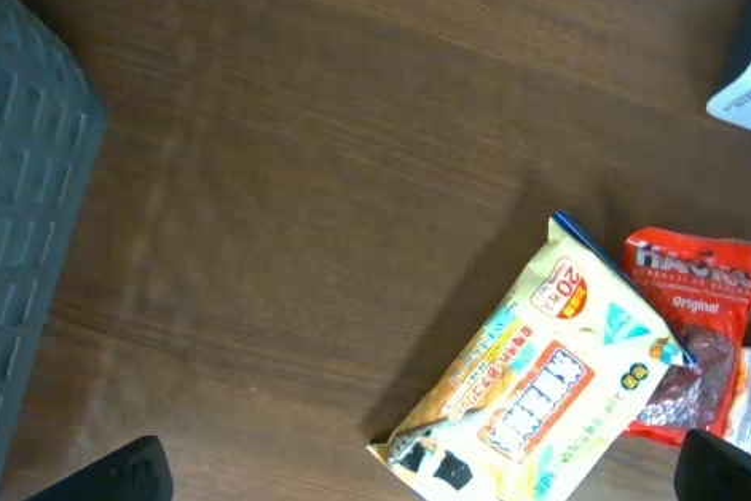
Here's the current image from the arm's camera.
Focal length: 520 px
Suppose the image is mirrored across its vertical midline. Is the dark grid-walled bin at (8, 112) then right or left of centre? Right.
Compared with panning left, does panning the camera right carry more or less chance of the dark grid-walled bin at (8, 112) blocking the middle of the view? Less.
